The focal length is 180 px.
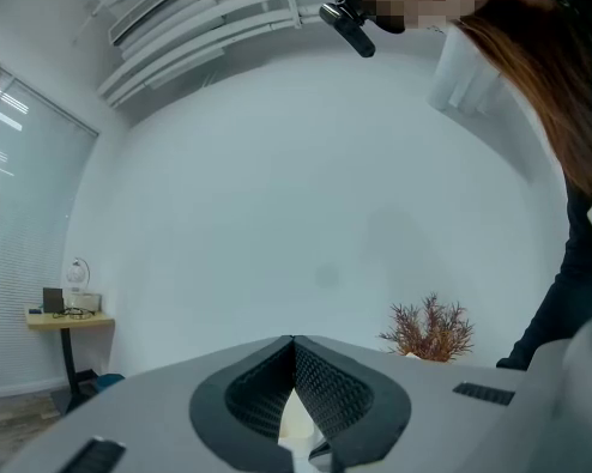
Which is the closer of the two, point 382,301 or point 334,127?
point 382,301

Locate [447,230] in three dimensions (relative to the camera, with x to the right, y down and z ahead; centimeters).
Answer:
(62.0, -3.3, 62.2)

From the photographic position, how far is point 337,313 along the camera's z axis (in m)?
0.64

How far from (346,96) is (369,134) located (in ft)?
1.10

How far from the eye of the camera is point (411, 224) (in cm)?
66.0

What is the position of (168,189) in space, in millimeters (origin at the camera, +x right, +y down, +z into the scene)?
(-806, -309, 994)

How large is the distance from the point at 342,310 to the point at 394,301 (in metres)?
0.20

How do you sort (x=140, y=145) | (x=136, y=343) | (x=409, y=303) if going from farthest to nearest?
(x=140, y=145) > (x=136, y=343) > (x=409, y=303)

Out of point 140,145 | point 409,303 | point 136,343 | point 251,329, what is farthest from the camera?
point 140,145

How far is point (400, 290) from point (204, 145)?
1.32 m

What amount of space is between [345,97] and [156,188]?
132.3 cm

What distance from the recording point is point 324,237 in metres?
0.72

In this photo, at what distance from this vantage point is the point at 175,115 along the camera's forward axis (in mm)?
1241

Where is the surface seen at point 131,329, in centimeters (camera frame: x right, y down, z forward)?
(-105.1, 58.1, 81.4)

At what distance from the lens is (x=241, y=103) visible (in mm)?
1059

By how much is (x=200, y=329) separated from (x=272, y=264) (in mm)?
480

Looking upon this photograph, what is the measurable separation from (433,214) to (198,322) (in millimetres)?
1150

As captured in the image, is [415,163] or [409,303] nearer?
[409,303]

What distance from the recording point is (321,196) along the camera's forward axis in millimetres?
766

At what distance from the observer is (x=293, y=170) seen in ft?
2.72

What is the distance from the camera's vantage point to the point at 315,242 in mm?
721

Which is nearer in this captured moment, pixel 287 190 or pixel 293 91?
pixel 287 190

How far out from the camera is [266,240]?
76.7cm
